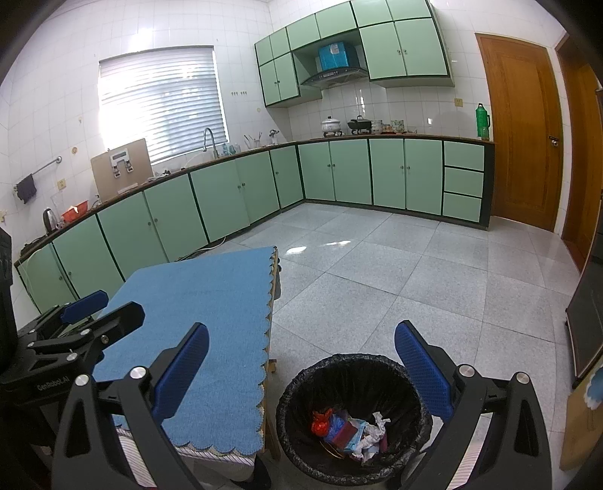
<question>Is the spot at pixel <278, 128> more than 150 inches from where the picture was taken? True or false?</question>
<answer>False.</answer>
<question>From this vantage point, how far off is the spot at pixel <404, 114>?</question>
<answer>Approx. 2.029 metres.</answer>
